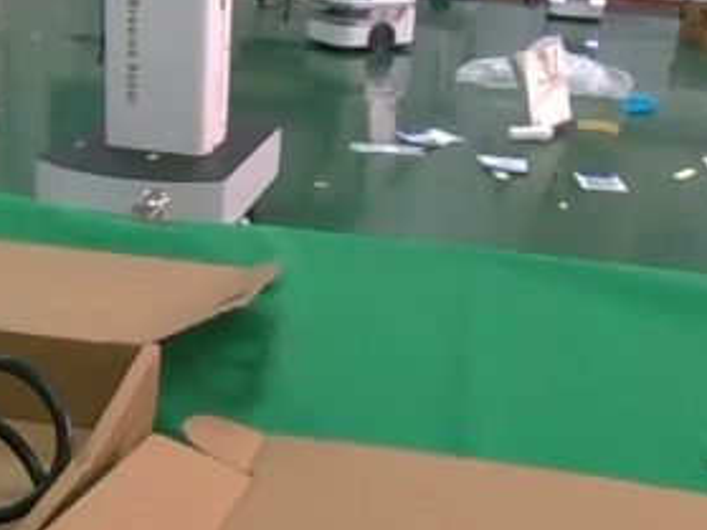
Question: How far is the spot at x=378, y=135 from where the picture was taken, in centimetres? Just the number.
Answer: 405.5

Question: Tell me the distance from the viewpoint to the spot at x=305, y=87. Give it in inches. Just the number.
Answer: 186.8

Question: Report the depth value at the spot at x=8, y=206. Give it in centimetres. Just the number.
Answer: 79.6

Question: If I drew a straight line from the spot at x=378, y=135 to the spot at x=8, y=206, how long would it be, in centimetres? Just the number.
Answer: 331.6

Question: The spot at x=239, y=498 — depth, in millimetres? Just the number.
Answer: 440

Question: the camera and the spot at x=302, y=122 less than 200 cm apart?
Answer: No

